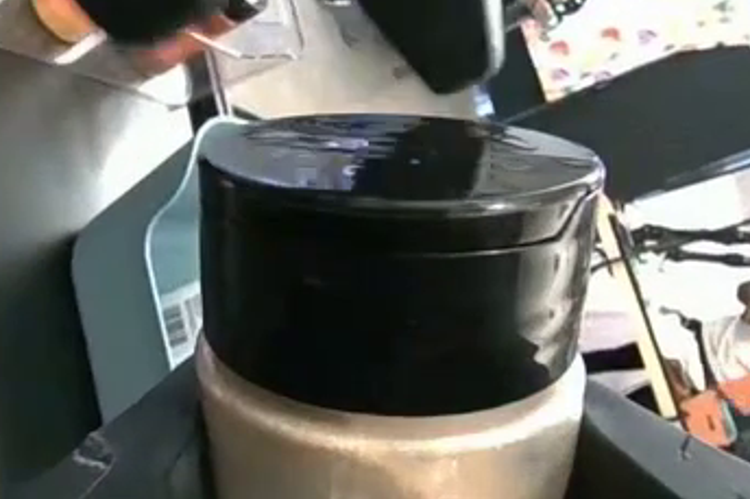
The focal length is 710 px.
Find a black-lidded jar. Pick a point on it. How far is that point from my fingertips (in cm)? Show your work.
Where the fingertips would meet: pixel (381, 384), depth ≈ 10.9 cm
Black-lidded jar: pixel (395, 225), depth ≈ 6.5 cm
Forward = object depth − fingertip depth = 6.5 − 10.9 = -4.4 cm
Right of the fingertips ≈ -0.3 cm
Down from the fingertips ≈ -2.2 cm
Straight-line distance = √(forward² + right² + down²) = √((-4.4)² + (-0.3)² + (-2.2)²) = 4.9 cm
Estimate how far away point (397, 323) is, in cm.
6.8
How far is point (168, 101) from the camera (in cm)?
55.2
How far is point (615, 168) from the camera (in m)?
4.641
